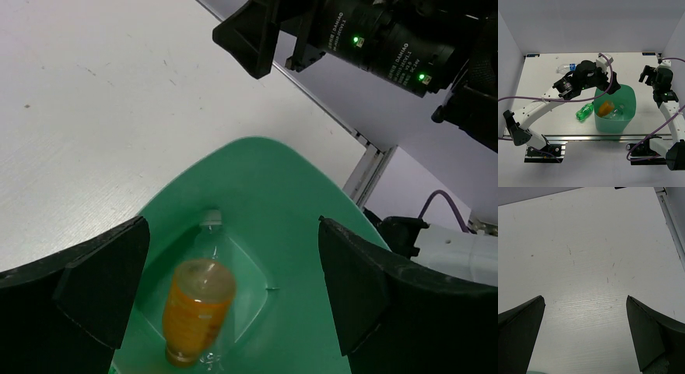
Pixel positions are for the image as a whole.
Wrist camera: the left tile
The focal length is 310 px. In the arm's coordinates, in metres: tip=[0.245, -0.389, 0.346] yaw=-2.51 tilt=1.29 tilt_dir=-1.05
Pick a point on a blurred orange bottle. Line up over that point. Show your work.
Blurred orange bottle: pixel (198, 312)
Where the gripper would land: (165, 281)
Error right in the picture ≈ 0.029 m
Error up in the picture ≈ -0.040 m
Picture right, in the arm's axes = (cos(yaw), sin(yaw)) = (cos(-2.51), sin(-2.51)) = (-0.807, -0.590)
Picture up, in the arm's axes = (-sin(yaw), cos(yaw)) = (0.590, -0.807)
Move = error right × picture right + error up × picture up = 0.029 × (-0.807, -0.590) + (-0.040) × (0.590, -0.807) = (-0.047, 0.015) m
Target = tip + move = (0.245, -0.389) + (-0.047, 0.015) = (0.198, -0.374) m
Distance to move = √((-0.047)² + 0.015²) = 0.049 m
Lined up before moving (within 0.02 m)? 0.049 ≥ 0.02, so no
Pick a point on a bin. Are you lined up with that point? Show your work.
Bin: pixel (312, 265)
Where the gripper would land: (165, 281)
Error right in the picture ≈ 0.152 m
Error up in the picture ≈ 0.011 m
Picture right, in the arm's axes = (cos(yaw), sin(yaw)) = (cos(-2.51), sin(-2.51)) = (-0.807, -0.590)
Picture up, in the arm's axes = (-sin(yaw), cos(yaw)) = (0.590, -0.807)
Move = error right × picture right + error up × picture up = 0.152 × (-0.807, -0.590) + 0.011 × (0.590, -0.807) = (-0.116, -0.099) m
Target = tip + move = (0.245, -0.389) + (-0.116, -0.099) = (0.129, -0.488) m
Distance to move = √((-0.116)² + (-0.099)²) = 0.153 m
Lined up (within 0.02 m)? 0.153 ≥ 0.02, so no
